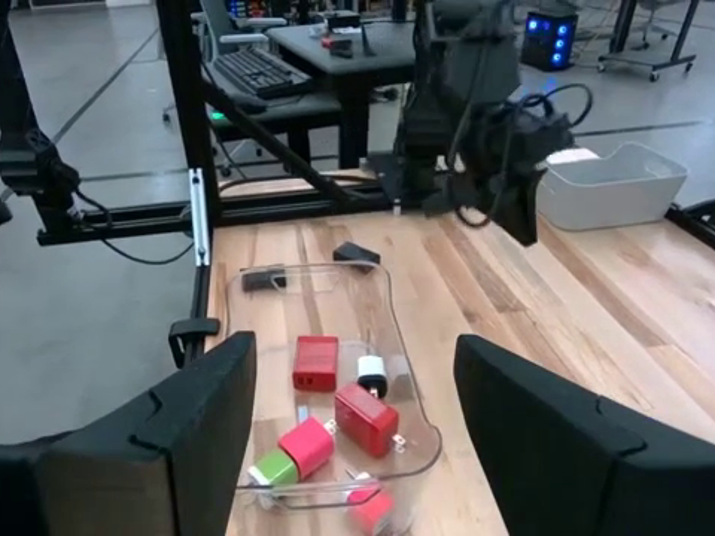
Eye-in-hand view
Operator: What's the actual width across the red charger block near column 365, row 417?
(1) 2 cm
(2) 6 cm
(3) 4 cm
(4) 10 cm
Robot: (2)
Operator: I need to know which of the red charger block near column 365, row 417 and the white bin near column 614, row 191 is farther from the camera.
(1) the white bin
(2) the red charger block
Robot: (1)
